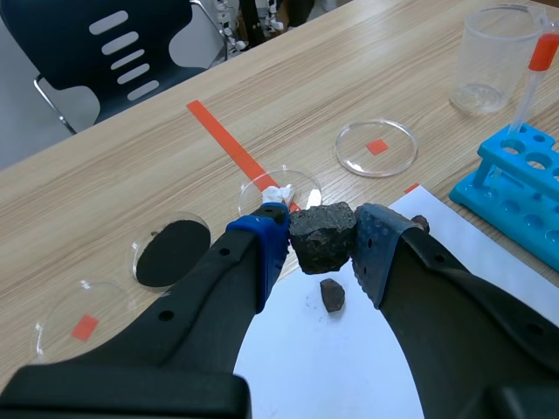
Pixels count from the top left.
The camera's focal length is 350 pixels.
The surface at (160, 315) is 21.9 centimetres above the table.
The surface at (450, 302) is 20.4 centimetres above the table.
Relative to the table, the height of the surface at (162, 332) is 22.2 centimetres.
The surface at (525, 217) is 2.0 centimetres above the table.
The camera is 28.9 centimetres above the table.
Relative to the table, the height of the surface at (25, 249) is 0.0 centimetres.
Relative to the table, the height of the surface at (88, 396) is 24.1 centimetres.
